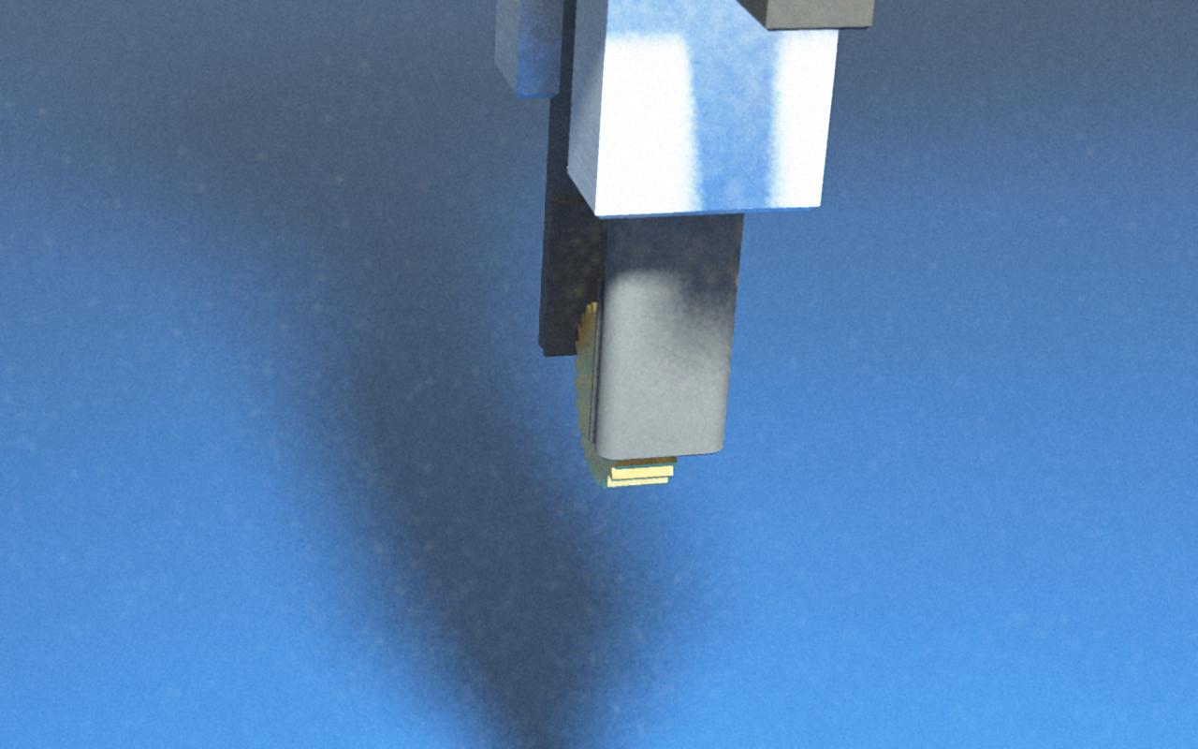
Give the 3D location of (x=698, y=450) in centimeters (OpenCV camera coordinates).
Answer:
(1.5, 1.1, 33.1)

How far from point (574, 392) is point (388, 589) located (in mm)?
163

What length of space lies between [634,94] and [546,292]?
69 mm

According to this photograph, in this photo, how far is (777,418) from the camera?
2.252 ft

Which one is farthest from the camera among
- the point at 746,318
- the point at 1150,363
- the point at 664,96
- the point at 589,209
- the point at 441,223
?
the point at 441,223

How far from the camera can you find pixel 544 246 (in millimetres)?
355

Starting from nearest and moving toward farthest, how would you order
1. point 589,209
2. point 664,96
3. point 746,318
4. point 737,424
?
point 664,96 < point 589,209 < point 737,424 < point 746,318

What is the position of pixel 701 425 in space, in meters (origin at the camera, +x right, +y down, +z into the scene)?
(0.015, 0.008, 0.329)

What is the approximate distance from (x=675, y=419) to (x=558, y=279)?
0.038 m

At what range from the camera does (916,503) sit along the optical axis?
615mm

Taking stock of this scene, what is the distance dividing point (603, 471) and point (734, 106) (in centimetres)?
7.4

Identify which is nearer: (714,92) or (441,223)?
(714,92)

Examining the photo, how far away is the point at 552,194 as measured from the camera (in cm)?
34.9

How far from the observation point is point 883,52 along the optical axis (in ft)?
4.306

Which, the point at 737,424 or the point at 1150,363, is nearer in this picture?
the point at 737,424

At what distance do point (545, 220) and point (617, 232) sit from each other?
0.137 feet

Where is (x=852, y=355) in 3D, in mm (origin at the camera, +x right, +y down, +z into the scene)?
(85, -6, 747)

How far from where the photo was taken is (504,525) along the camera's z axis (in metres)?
0.607

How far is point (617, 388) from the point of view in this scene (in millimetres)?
323

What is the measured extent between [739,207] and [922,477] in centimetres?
34.4

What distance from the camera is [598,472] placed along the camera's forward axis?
13.75 inches

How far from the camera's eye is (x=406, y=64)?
1.316 metres
